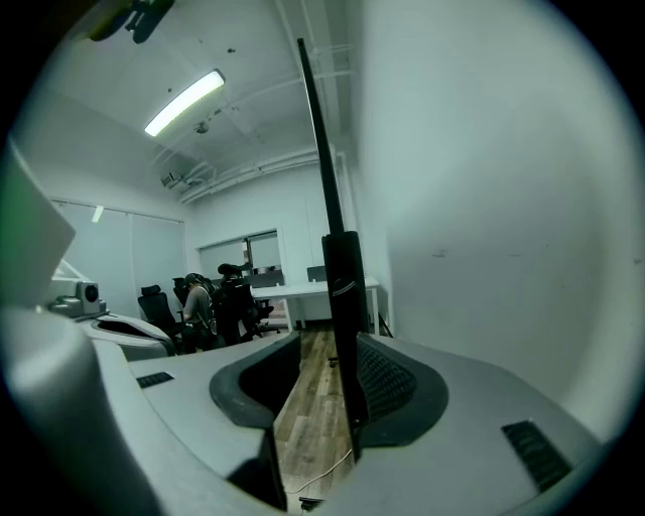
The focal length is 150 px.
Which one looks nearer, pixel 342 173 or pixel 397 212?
pixel 397 212

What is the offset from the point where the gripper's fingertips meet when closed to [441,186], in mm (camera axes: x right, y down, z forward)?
(517, -358, 421)

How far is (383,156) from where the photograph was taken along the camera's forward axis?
1.138 metres

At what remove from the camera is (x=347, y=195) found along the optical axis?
2.496m

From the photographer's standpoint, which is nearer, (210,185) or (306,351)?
(306,351)

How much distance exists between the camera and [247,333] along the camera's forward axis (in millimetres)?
1399

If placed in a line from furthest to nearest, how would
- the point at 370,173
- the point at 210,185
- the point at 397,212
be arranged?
the point at 210,185, the point at 370,173, the point at 397,212

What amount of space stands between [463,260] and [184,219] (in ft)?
14.728

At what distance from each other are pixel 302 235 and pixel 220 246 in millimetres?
1985

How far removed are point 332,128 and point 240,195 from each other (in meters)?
2.235

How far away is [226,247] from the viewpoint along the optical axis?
2.972 metres

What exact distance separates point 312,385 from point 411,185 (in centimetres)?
175.7

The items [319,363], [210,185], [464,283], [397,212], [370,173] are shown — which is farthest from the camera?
[210,185]

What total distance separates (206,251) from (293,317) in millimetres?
2588

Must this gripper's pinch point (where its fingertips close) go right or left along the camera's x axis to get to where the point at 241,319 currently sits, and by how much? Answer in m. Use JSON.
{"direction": "left", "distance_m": 0.835}

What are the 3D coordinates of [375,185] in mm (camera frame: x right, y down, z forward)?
(591, -820, 1609)

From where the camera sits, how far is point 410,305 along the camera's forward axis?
1.076m

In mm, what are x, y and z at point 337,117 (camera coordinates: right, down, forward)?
(225, -2404, 2066)

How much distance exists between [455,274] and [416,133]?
0.714 metres

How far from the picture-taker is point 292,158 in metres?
2.354

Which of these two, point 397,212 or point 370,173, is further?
point 370,173

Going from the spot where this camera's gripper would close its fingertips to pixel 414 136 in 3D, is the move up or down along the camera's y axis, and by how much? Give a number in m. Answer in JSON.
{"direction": "up", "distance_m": 0.687}

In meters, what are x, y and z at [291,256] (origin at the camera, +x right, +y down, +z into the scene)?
(-0.561, -0.012, 2.611)

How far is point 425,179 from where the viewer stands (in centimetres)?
63.8

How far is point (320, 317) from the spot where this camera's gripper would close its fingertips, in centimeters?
259.4

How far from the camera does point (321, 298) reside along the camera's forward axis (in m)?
2.498

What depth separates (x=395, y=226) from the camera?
1.231 metres
